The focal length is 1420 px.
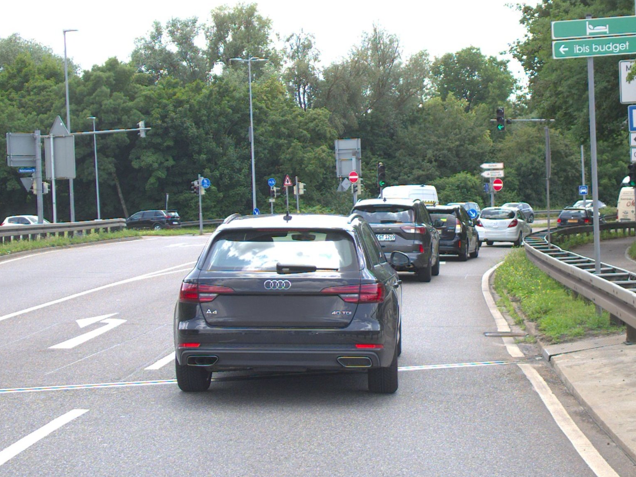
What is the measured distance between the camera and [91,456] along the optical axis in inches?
339

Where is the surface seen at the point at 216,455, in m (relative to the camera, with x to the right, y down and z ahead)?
(-0.62, 1.31, 8.57)

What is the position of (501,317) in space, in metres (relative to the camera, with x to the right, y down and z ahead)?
(2.49, 1.07, 19.28)

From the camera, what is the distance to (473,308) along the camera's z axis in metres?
21.2

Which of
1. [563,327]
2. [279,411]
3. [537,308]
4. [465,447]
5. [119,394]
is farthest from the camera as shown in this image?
[537,308]

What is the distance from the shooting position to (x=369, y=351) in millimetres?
10254

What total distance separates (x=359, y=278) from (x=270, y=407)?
123 centimetres

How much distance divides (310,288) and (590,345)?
201 inches

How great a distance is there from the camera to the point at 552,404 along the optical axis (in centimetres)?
1088

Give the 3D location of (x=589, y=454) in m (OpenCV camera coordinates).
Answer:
(1.67, 1.32, 8.73)

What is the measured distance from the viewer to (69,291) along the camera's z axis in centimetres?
2420

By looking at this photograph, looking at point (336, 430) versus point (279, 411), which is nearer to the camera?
point (336, 430)

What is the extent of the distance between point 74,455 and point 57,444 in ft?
1.40

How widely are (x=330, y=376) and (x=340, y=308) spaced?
493 millimetres

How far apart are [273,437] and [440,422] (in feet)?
4.51

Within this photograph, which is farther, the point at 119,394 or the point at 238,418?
the point at 119,394

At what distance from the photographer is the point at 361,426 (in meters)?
9.84

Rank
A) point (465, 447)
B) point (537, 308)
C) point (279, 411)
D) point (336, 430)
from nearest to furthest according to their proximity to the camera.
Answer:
point (465, 447) < point (336, 430) < point (279, 411) < point (537, 308)

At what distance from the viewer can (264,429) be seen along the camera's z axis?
9578mm

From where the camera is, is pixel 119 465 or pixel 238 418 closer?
pixel 119 465

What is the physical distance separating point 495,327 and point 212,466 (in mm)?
9856

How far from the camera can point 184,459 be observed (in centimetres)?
854

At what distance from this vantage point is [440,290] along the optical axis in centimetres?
2571
